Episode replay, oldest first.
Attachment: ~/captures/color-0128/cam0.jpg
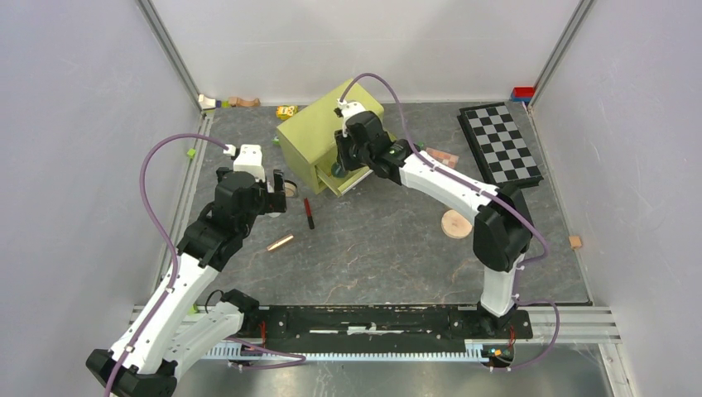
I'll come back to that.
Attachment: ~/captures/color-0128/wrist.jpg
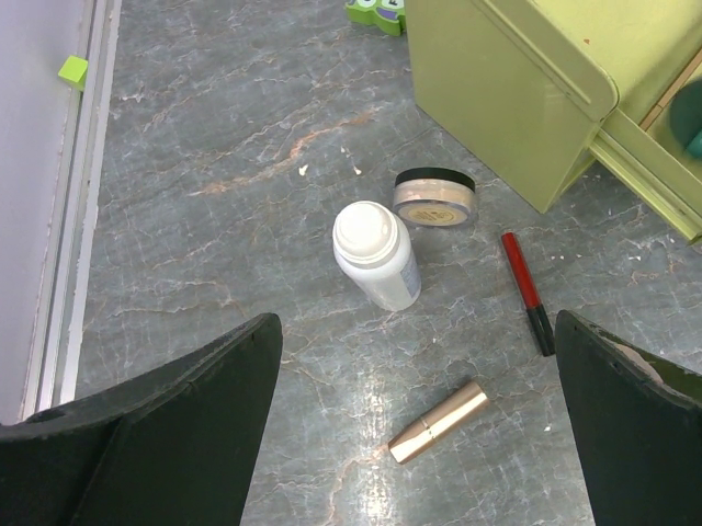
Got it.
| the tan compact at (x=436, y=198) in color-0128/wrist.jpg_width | 6 centimetres |
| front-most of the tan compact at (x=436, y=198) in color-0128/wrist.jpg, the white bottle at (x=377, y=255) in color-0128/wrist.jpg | the white bottle |
